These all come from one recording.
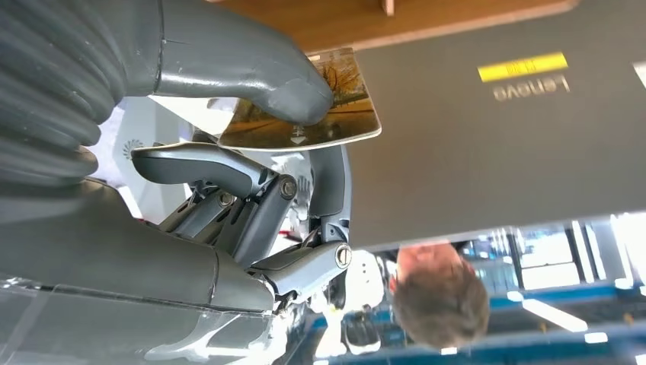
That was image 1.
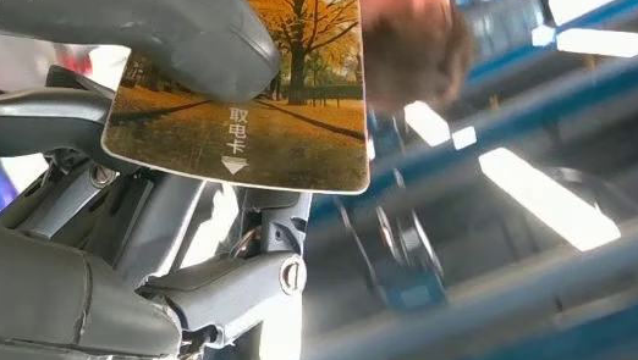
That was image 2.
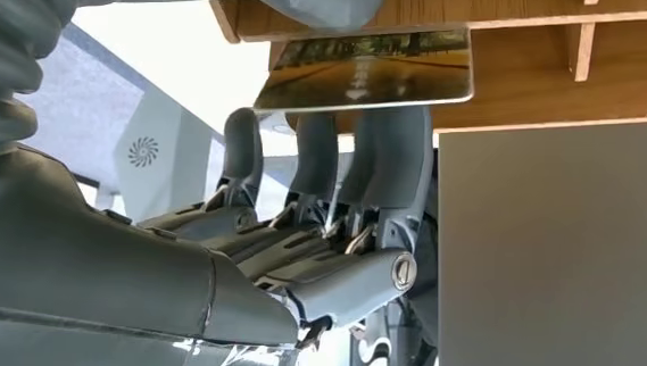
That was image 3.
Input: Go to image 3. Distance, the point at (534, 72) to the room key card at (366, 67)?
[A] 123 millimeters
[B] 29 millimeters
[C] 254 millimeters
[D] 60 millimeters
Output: D
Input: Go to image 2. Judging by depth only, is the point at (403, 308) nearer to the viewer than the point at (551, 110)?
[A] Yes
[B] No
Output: A
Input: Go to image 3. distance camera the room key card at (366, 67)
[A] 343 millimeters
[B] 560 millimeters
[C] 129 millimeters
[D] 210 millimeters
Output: C
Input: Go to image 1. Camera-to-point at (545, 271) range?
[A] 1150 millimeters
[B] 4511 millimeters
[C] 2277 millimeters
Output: B
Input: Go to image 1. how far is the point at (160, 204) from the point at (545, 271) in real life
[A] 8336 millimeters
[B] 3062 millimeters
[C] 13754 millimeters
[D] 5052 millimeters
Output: D
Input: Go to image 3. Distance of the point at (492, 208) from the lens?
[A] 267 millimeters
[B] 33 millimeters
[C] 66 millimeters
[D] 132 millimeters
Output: A
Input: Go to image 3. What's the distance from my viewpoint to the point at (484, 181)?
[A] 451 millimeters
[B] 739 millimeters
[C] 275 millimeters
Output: C
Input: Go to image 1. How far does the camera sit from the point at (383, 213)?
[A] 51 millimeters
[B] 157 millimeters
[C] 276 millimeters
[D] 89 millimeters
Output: C
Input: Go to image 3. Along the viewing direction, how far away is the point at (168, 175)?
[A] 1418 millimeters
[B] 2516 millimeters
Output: A
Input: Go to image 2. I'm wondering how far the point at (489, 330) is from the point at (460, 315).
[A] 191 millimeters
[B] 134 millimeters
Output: A
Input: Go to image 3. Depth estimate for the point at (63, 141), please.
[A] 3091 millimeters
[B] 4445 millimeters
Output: A
